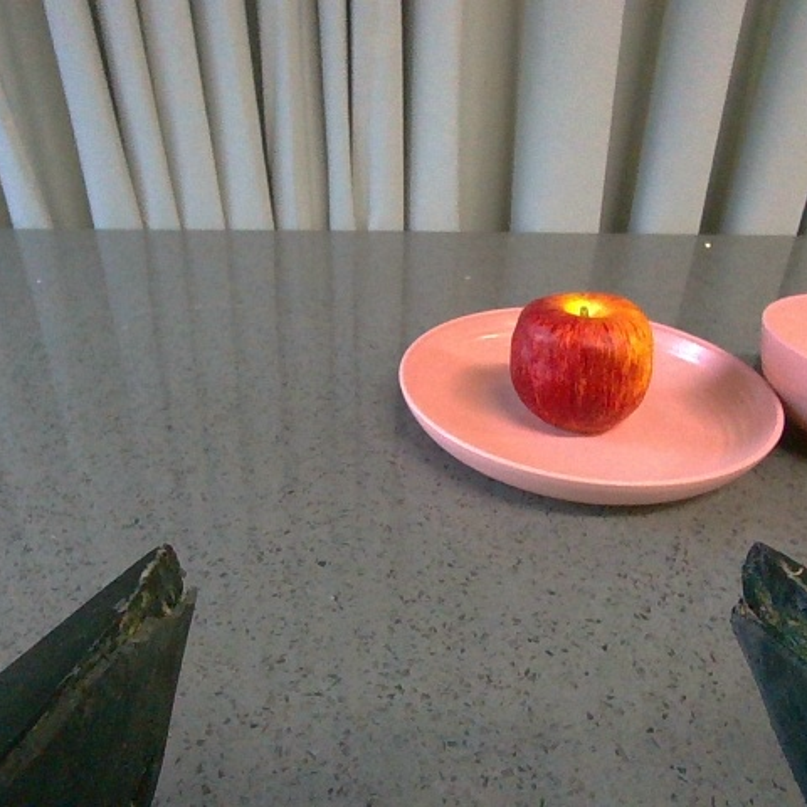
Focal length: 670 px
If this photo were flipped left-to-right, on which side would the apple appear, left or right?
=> left
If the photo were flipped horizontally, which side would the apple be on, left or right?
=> left
